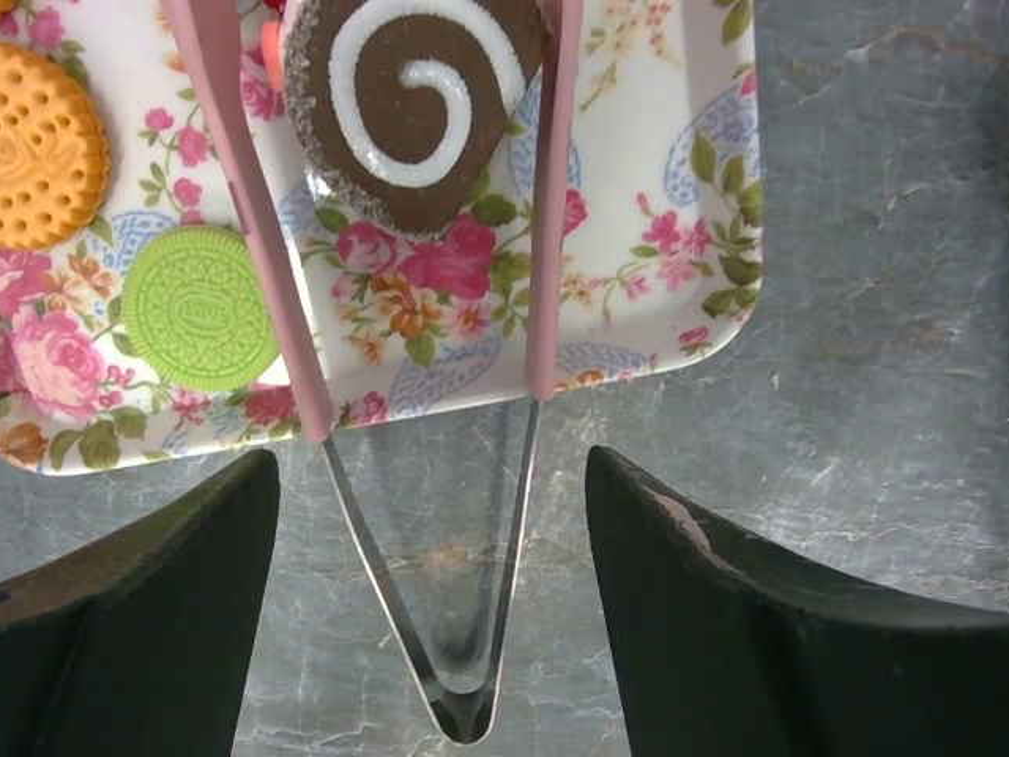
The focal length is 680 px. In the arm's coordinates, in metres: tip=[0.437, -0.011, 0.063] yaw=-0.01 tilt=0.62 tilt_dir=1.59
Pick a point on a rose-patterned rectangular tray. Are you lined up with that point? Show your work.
Rose-patterned rectangular tray: at (415, 306)
Spot straight below the gripper: (432, 419)
Offset right in the image ≈ -0.004 m
Offset up in the image ≈ 0.028 m
Image right, in the arm's axes = (cos(yaw), sin(yaw)) = (cos(-0.01), sin(-0.01)) = (1.000, -0.010)
Image up, in the arm's axes = (-sin(yaw), cos(yaw)) = (0.010, 1.000)
Move = offset right × image right + offset up × image up = -0.004 × (1.000, -0.010) + 0.028 × (0.010, 1.000) = (-0.004, 0.028) m
New position = tip + move = (0.437, -0.011) + (-0.004, 0.028) = (0.433, 0.017) m
Length of the move = √((-0.004)² + 0.028²) = 0.028 m
Lined up (within 0.02 m)? 0.028 ≥ 0.02, so no
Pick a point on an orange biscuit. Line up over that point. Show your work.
Orange biscuit: at (2, 126)
Spot straight below the gripper: (432, 419)
Offset right in the image ≈ -0.102 m
Offset up in the image ≈ 0.074 m
Image right, in the arm's axes = (cos(yaw), sin(yaw)) = (cos(-0.01), sin(-0.01)) = (1.000, -0.010)
Image up, in the arm's axes = (-sin(yaw), cos(yaw)) = (0.010, 1.000)
Move = offset right × image right + offset up × image up = -0.102 × (1.000, -0.010) + 0.074 × (0.010, 1.000) = (-0.101, 0.075) m
New position = tip + move = (0.437, -0.011) + (-0.101, 0.075) = (0.336, 0.064) m
Length of the move = √((-0.101)² + 0.075²) = 0.126 m
Lined up before moving (within 0.02 m)? 0.126 ≥ 0.02, so no
